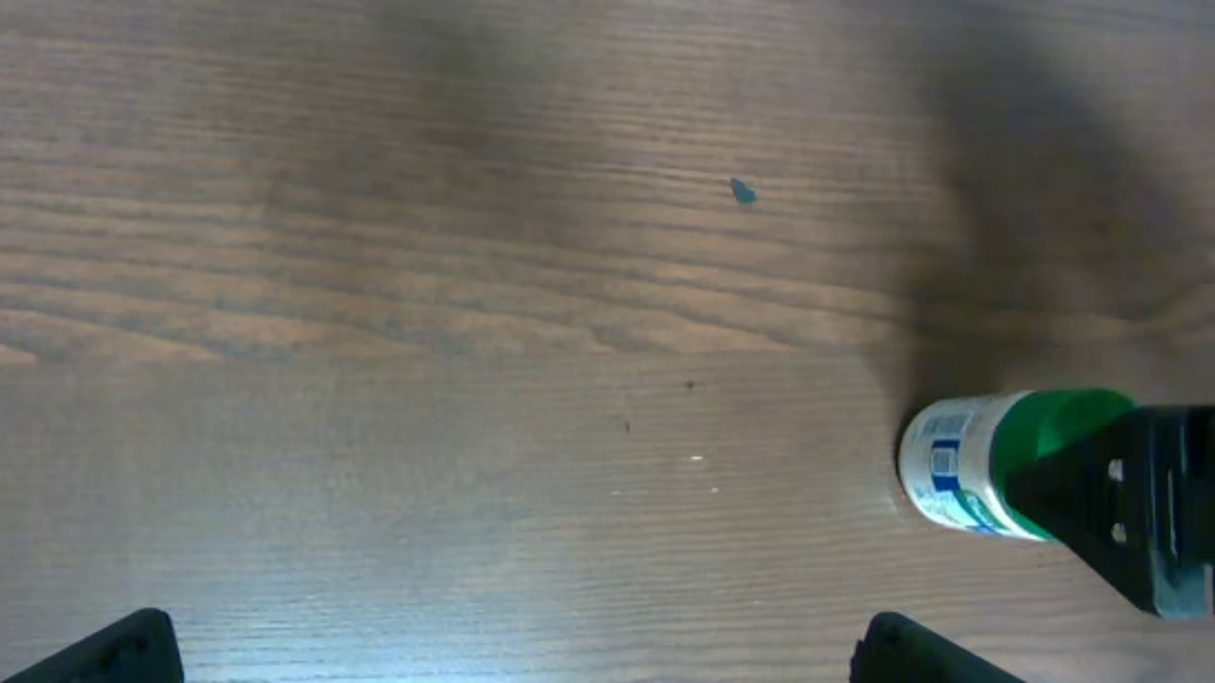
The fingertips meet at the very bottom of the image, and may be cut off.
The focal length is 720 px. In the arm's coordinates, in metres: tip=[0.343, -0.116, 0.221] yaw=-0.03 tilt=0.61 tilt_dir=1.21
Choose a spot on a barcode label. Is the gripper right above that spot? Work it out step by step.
Barcode label: at (945, 424)
Going straight down, the gripper lands at: (394, 537)
Offset right in the image ≈ 0.259 m
Offset up in the image ≈ 0.054 m
Image right, in the arm's axes = (cos(yaw), sin(yaw)) = (cos(-0.03), sin(-0.03)) = (1.000, -0.030)
Image up, in the arm's axes = (-sin(yaw), cos(yaw)) = (0.030, 1.000)
Move = offset right · image right + offset up · image up = 0.259 · (1.000, -0.030) + 0.054 · (0.030, 1.000) = (0.261, 0.046) m
New position = tip + move = (0.343, -0.116) + (0.261, 0.046) = (0.604, -0.070) m
Length of the move = √(0.261² + 0.046²) = 0.265 m
Lined up (within 0.02 m)? 0.265 ≥ 0.02, so no
